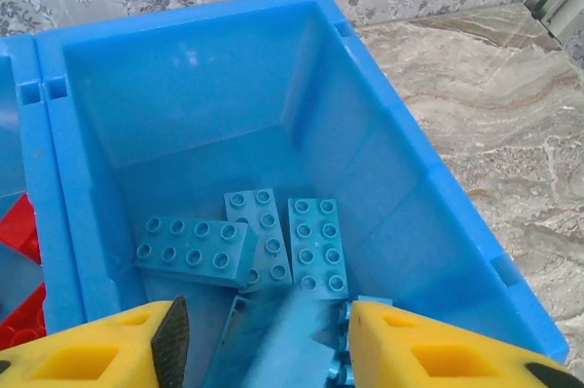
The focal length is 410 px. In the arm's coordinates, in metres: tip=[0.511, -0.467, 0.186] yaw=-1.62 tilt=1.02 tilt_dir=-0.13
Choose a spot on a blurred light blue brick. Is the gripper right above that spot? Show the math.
Blurred light blue brick: pixel (279, 361)
Spot straight below the gripper: (232, 379)
Error right in the image ≈ 0.024 m
Error up in the image ≈ 0.007 m
Image right, in the arm's axes = (cos(yaw), sin(yaw)) = (cos(-1.62), sin(-1.62)) = (-0.049, -0.999)
Image up, in the arm's axes = (-sin(yaw), cos(yaw)) = (0.999, -0.049)
Move = error right * image right + error up * image up = 0.024 * (-0.049, -0.999) + 0.007 * (0.999, -0.049) = (0.006, -0.024) m
New position = tip + move = (0.511, -0.467) + (0.006, -0.024) = (0.517, -0.491) m
Distance to move = sqrt(0.006^2 + (-0.024)^2) = 0.025 m
Lined up (within 0.02 m)? 0.025 >= 0.02, so no
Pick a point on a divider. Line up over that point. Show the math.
Divider: pixel (50, 182)
Spot straight below the gripper: (232, 379)
Error right in the image ≈ -0.076 m
Error up in the image ≈ 0.056 m
Image right, in the arm's axes = (cos(yaw), sin(yaw)) = (cos(-1.62), sin(-1.62)) = (-0.049, -0.999)
Image up, in the arm's axes = (-sin(yaw), cos(yaw)) = (0.999, -0.049)
Move = error right * image right + error up * image up = -0.076 * (-0.049, -0.999) + 0.056 * (0.999, -0.049) = (0.060, 0.073) m
New position = tip + move = (0.511, -0.467) + (0.060, 0.073) = (0.571, -0.394) m
Distance to move = sqrt(0.060^2 + 0.073^2) = 0.094 m
Already lined up (within 0.02 m)? 0.094 >= 0.02, so no
